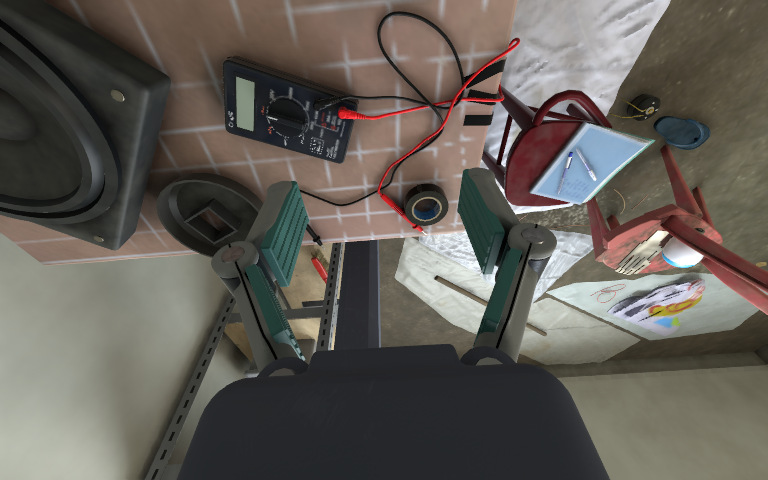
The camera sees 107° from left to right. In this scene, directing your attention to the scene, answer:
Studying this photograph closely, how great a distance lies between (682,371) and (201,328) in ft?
11.364

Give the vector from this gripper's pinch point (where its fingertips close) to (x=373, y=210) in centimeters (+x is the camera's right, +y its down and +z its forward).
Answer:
(-1.4, -2.5, 26.5)

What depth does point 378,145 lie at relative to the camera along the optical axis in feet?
1.105

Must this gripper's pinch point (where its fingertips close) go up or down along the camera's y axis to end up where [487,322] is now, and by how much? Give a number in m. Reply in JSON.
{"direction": "down", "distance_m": 0.039}

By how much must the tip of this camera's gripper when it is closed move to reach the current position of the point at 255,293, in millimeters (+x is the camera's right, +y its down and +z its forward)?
(-38, 33, -48)

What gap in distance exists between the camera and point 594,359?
241.2 centimetres

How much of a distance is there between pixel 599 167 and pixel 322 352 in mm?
1001

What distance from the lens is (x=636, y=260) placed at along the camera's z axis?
3.561 ft

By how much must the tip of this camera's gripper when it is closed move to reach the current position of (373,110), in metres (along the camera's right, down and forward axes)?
(-0.010, -0.124, 0.175)

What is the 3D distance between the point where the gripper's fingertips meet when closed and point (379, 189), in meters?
0.240

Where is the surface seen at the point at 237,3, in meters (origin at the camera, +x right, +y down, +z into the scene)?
(-0.127, -0.205, 0.248)

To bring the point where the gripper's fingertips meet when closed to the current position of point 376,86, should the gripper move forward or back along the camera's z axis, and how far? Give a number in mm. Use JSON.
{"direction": "forward", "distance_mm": 159}

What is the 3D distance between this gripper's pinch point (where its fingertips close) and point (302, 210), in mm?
38

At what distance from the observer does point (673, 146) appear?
114.0 cm

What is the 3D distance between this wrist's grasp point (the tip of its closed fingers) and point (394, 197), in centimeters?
25.5

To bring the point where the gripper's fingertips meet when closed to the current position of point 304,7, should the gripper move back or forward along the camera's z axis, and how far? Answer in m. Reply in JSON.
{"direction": "forward", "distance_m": 0.115}

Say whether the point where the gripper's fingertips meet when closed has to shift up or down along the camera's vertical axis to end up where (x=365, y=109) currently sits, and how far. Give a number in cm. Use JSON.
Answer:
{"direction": "up", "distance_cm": 12.5}

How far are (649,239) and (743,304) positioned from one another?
1.766 meters

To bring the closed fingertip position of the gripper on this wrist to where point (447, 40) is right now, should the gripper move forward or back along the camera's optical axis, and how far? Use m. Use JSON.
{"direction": "forward", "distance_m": 0.131}

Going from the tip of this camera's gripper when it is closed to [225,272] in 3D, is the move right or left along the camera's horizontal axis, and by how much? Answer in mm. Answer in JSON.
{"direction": "left", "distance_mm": 51}
